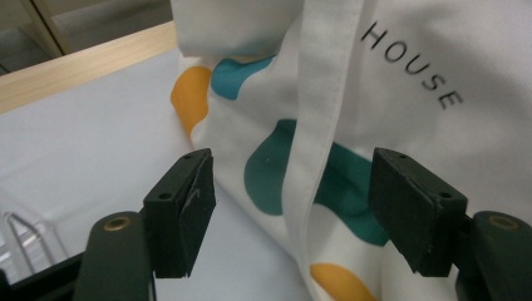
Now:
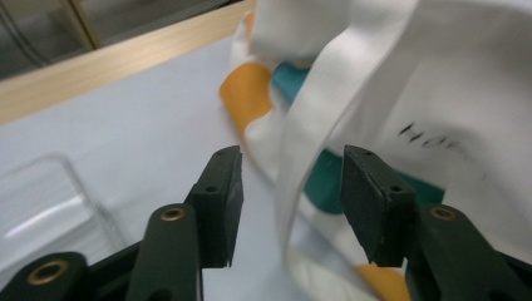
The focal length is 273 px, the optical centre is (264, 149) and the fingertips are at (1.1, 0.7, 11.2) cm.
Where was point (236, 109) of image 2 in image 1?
[185, 113]
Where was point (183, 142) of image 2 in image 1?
[132, 150]
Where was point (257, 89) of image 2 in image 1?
[201, 91]
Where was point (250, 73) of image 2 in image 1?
[195, 76]
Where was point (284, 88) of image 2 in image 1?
[224, 84]
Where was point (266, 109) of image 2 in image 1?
[206, 110]
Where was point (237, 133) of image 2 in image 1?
[187, 137]
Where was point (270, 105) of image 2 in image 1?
[207, 105]
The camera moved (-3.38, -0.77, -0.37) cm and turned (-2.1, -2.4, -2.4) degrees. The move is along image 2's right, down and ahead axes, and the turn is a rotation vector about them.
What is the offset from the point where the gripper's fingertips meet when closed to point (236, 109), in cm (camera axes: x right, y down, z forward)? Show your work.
Match in image 1: (185, 113)
Lens distortion: small
Corrected for the turn = (185, 113) rotated by (2.1, 2.4, 2.4) degrees = (199, 100)
Disparity in x = 199 - 236 = -37 px
Pixels from centre = 199 - 264 = -65 px
Depth = (focal length * move right - pixels from centre * move ahead) / disparity = (273 * (-3.38) - (-65) * (-0.37)) / (-37) = (-922.74 - 24.05) / (-37) = -946.79 / (-37) = 25.6 cm
Right of the camera = (x - centre x) * depth / focal length = (236 - 264) * 25.6 / 273 = -2.6 cm
Down from the camera = (y - centre y) * depth / focal length = (109 - 149) * 25.6 / 273 = -3.8 cm
From the fingertips = (right, down, depth) - fingertips = (-2.6, -3.8, 25.6) - (1.1, 0.7, 11.2) = (-3.7, -4.5, 14.4) cm
Would closing now pinch that exact spot? no
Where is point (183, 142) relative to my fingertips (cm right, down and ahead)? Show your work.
Match in image 1: (132, 150)
Lens distortion: small
Corrected for the turn = (132, 150) rotated by (2.1, 2.4, 2.4) degrees = (146, 135)
Disparity in x = 146 - 183 = -37 px
Pixels from centre = 146 - 264 = -118 px
Depth = (focal length * move right - pixels from centre * move ahead) / disparity = (273 * (-3.38) - (-118) * (-0.37)) / (-37) = (-922.74 - 43.66) / (-37) = -966.4 / (-37) = 26.1 cm
Right of the camera = (x - centre x) * depth / focal length = (183 - 264) * 26.1 / 273 = -7.7 cm
Down from the camera = (y - centre y) * depth / focal length = (142 - 149) * 26.1 / 273 = -0.7 cm
From the fingertips = (right, down, depth) - fingertips = (-7.7, -0.7, 26.1) - (1.1, 0.7, 11.2) = (-8.8, -1.4, 14.9) cm
Would closing now pinch that exact spot? no
